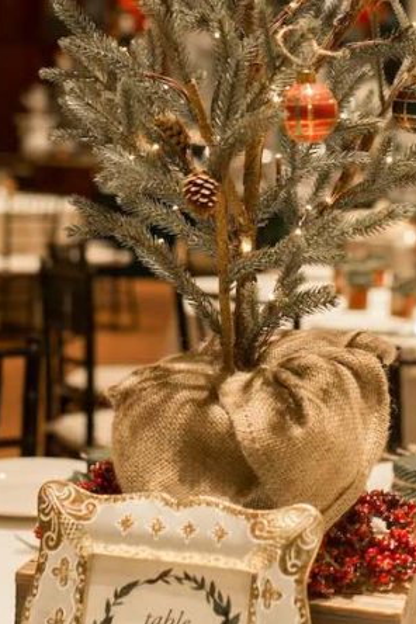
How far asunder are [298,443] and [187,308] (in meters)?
3.42

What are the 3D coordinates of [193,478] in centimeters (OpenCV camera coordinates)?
(-1, 14, 116)

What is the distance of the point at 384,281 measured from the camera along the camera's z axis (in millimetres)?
4618

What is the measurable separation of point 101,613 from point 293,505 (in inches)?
7.0

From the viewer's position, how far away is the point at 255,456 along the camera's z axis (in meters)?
1.13

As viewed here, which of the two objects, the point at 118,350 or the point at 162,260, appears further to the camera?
the point at 118,350

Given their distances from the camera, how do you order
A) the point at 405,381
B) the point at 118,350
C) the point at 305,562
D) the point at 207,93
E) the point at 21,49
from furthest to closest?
the point at 21,49
the point at 118,350
the point at 405,381
the point at 207,93
the point at 305,562

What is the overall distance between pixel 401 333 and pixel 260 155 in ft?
7.97

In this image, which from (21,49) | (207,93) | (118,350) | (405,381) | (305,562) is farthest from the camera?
(21,49)

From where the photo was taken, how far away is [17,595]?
3.92 feet

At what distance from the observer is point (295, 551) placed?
108 cm

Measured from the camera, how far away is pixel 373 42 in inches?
48.6

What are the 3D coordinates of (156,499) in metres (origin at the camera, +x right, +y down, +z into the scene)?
(-0.04, 0.15, 1.13)

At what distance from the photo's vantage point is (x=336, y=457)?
1.16 metres

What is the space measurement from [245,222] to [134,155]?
12cm

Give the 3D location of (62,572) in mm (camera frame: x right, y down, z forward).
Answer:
(-119, 213, 1143)

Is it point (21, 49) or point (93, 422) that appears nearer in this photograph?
point (93, 422)

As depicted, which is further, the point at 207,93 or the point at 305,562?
the point at 207,93

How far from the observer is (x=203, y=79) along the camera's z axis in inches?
48.7

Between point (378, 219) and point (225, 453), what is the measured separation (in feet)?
0.90

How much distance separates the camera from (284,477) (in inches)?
44.9

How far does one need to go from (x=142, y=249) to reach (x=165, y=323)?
23.3ft

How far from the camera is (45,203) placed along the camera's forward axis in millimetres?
7890
